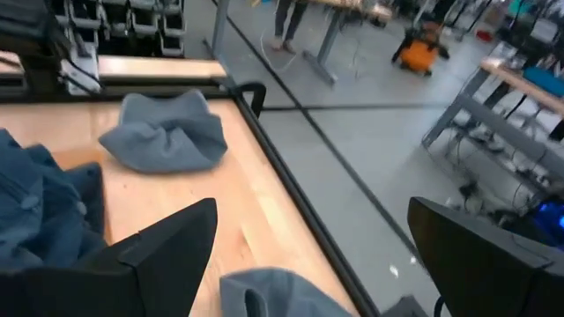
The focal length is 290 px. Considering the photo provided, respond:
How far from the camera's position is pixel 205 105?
549 millimetres

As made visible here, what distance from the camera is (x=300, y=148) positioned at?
6.668 feet

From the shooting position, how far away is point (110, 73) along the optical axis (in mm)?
615

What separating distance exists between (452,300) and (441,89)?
4.34 m

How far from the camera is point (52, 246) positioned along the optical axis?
0.29 meters

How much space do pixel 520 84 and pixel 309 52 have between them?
2.02 metres

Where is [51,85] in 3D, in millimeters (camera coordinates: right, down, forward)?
(-418, -134, 505)

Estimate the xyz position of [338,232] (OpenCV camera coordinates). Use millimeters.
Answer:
(310, 406, 1579)

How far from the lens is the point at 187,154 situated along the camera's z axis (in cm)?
49.3

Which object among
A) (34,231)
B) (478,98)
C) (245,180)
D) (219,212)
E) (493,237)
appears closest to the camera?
(493,237)

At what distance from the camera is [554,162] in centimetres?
177.0

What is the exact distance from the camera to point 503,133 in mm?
2049

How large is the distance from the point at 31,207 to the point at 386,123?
2727mm

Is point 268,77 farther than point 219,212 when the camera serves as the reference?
Yes

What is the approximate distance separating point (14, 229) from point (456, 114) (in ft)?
9.10

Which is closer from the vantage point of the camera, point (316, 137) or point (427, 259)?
point (427, 259)

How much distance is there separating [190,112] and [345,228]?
1.28 m

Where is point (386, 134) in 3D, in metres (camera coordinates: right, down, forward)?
(0.924, -0.231, 2.536)

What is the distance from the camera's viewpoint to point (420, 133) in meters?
2.73

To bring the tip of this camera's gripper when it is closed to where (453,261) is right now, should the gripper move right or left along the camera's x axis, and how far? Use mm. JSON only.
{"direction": "right", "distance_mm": 38}

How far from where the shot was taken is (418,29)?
148.98 inches

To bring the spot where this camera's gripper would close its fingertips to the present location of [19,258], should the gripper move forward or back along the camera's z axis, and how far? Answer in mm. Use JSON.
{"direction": "forward", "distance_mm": 131}

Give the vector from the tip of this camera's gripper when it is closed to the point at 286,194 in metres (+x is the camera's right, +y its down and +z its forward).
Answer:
(-0.004, 0.045, 0.422)

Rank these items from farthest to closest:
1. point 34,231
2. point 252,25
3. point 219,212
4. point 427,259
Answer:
point 252,25 > point 219,212 > point 34,231 > point 427,259

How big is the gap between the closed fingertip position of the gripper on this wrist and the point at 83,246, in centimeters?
31.8

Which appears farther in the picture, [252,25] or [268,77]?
[252,25]

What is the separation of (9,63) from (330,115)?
85.07 inches
